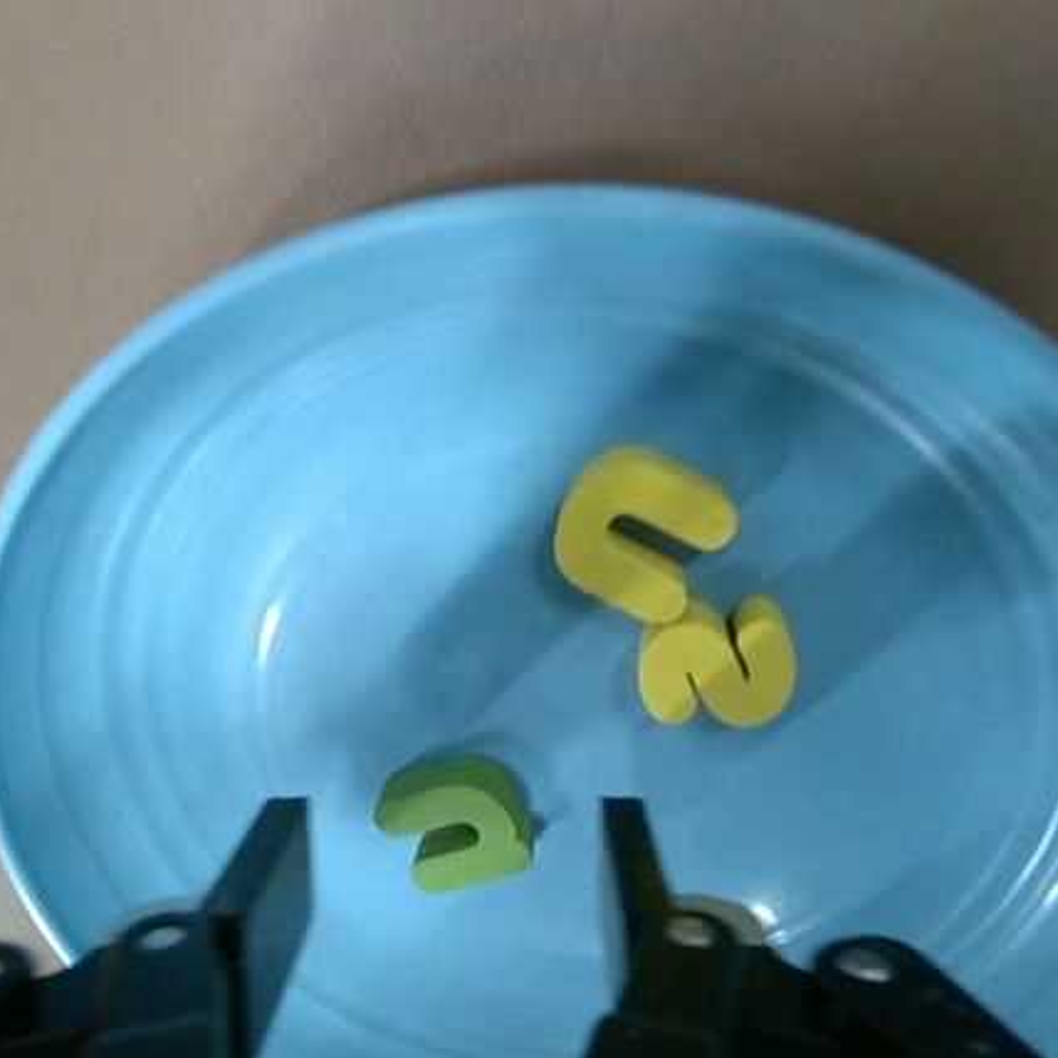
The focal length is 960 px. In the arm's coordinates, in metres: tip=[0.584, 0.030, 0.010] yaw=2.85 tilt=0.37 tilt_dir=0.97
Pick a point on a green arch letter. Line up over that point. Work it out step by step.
Green arch letter: at (456, 821)
Spot straight below the gripper: (454, 833)
Error right in the image ≈ 0.000 m
Error up in the image ≈ -0.002 m
Image right, in the arm's axes = (cos(yaw), sin(yaw)) = (cos(2.85), sin(2.85)) = (-0.958, 0.287)
Image up, in the arm's axes = (-sin(yaw), cos(yaw)) = (-0.287, -0.958)
Move = error right × image right + error up × image up = 0.000 × (-0.958, 0.287) + (-0.002) × (-0.287, -0.958) = (0.001, 0.002) m
New position = tip + move = (0.584, 0.030) + (0.001, 0.002) = (0.585, 0.032) m
Length of the move = √(0.001² + 0.002²) = 0.002 m
Lined up already (within 0.02 m)? 0.002 < 0.02, so yes
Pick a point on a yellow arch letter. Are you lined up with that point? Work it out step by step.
Yellow arch letter: at (596, 532)
Spot straight below the gripper: (454, 833)
Error right in the image ≈ 0.024 m
Error up in the image ≈ 0.060 m
Image right, in the arm's axes = (cos(yaw), sin(yaw)) = (cos(2.85), sin(2.85)) = (-0.958, 0.287)
Image up, in the arm's axes = (-sin(yaw), cos(yaw)) = (-0.287, -0.958)
Move = error right × image right + error up × image up = 0.024 × (-0.958, 0.287) + 0.060 × (-0.287, -0.958) = (-0.040, -0.051) m
New position = tip + move = (0.584, 0.030) + (-0.040, -0.051) = (0.544, -0.021) m
Length of the move = √((-0.040)² + (-0.051)²) = 0.065 m
Lined up (within 0.02 m)? 0.065 ≥ 0.02, so no
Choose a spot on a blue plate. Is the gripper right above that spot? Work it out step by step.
Blue plate: at (159, 550)
Spot straight below the gripper: (454, 833)
Error right in the image ≈ -0.046 m
Error up in the image ≈ 0.053 m
Image right, in the arm's axes = (cos(yaw), sin(yaw)) = (cos(2.85), sin(2.85)) = (-0.958, 0.287)
Image up, in the arm's axes = (-sin(yaw), cos(yaw)) = (-0.287, -0.958)
Move = error right × image right + error up × image up = -0.046 × (-0.958, 0.287) + 0.053 × (-0.287, -0.958) = (0.029, -0.064) m
New position = tip + move = (0.584, 0.030) + (0.029, -0.064) = (0.613, -0.034) m
Length of the move = √(0.029² + (-0.064)²) = 0.070 m
Lined up (within 0.02 m)? 0.070 ≥ 0.02, so no
